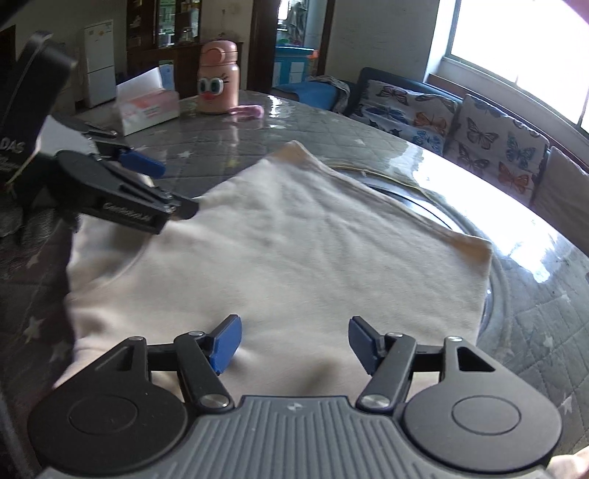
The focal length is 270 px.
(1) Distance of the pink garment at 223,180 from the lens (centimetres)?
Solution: not in frame
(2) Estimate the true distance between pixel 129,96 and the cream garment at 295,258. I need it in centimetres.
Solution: ~44.7 centimetres
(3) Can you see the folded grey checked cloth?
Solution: no
